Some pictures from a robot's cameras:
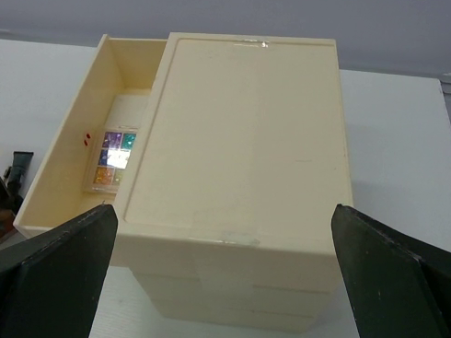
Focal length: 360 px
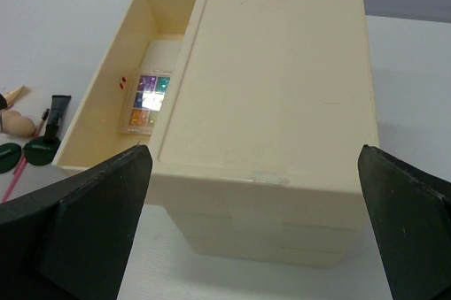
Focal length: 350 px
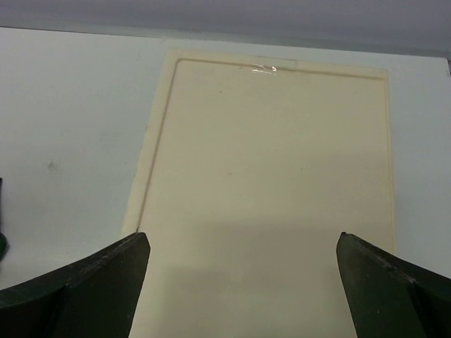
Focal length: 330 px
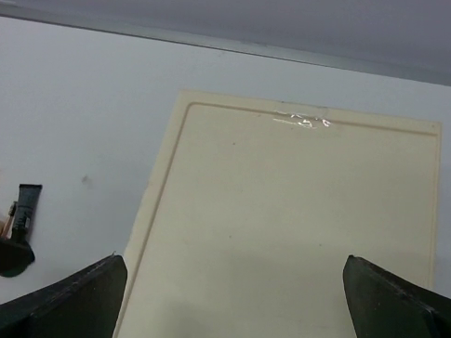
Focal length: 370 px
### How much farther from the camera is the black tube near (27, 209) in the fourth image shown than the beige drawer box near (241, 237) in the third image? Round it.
29 centimetres

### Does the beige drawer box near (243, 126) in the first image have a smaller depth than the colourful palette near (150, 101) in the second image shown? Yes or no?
Yes

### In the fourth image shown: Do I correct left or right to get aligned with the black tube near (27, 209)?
Left

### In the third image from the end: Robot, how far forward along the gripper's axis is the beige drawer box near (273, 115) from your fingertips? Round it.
9 centimetres

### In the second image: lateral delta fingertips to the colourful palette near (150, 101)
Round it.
Left: 10 centimetres

